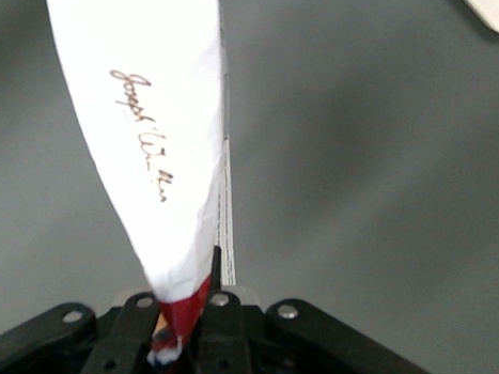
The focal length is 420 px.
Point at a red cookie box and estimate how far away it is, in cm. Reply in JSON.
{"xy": [146, 92], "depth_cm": 9.5}
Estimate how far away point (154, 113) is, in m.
0.096
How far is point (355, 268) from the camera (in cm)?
50.5
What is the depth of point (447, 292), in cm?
51.2
